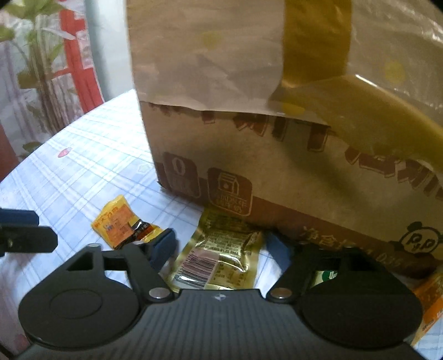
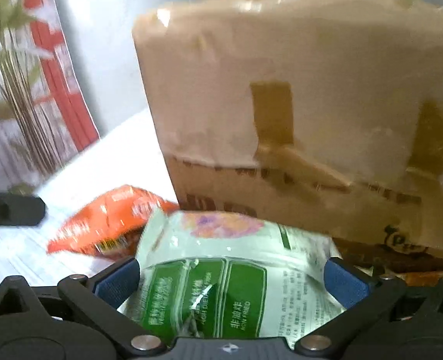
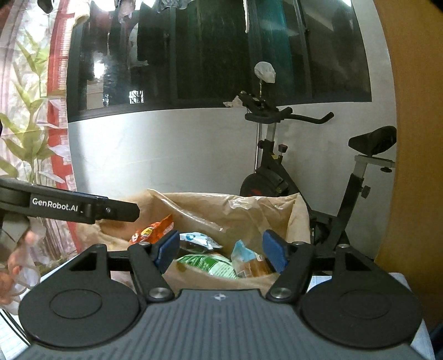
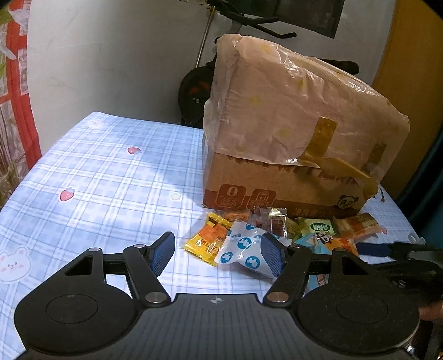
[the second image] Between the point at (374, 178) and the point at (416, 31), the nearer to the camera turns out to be the point at (416, 31).
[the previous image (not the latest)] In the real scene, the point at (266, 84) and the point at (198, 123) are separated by 678 millimeters, point to point.
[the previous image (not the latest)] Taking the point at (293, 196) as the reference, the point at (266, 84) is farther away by 1208 millimeters.
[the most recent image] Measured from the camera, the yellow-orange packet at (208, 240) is 243 millimeters away.
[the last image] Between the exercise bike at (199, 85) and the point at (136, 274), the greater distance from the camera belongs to the exercise bike at (199, 85).
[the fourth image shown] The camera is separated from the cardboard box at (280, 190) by 276 millimeters.
